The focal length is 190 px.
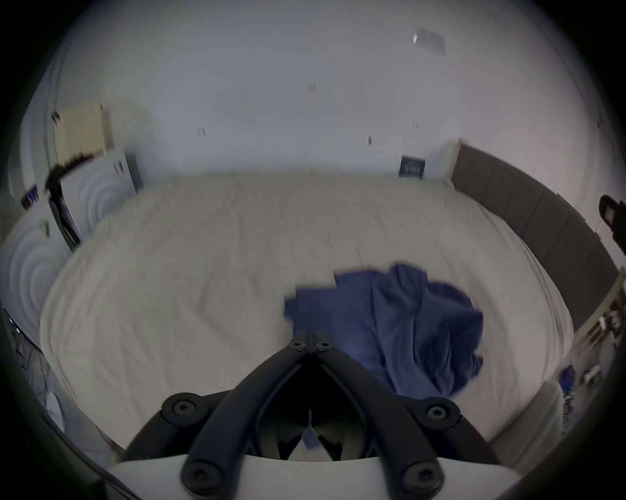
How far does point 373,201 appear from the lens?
62.2cm

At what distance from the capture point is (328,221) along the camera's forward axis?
501 millimetres

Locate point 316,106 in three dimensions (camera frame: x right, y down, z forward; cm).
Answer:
(1.8, -75.7, 77.8)

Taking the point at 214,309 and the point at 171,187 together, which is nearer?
the point at 214,309

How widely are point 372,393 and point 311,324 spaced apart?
23.6 centimetres

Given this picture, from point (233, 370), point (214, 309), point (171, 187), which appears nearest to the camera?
point (233, 370)

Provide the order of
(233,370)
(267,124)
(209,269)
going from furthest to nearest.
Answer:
(267,124)
(209,269)
(233,370)

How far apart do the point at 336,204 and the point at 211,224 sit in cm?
38.6

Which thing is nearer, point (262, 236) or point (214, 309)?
point (214, 309)

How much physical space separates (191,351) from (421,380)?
1.139ft

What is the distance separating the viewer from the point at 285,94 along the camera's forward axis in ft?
2.380

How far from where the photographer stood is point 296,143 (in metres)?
0.909

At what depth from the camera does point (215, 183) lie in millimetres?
734

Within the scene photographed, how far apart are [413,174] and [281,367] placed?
127.7 cm

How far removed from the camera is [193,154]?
0.890m

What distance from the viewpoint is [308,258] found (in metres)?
0.388

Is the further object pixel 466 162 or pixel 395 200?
pixel 466 162

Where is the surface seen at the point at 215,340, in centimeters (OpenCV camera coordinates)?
(-15.2, 13.9, 24.1)

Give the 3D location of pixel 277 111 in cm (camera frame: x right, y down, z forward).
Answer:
(-18.9, -73.5, 78.5)

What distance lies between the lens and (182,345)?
224mm

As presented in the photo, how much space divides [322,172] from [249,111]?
0.534 m

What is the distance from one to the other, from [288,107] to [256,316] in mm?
991

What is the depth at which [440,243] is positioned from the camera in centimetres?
44.9
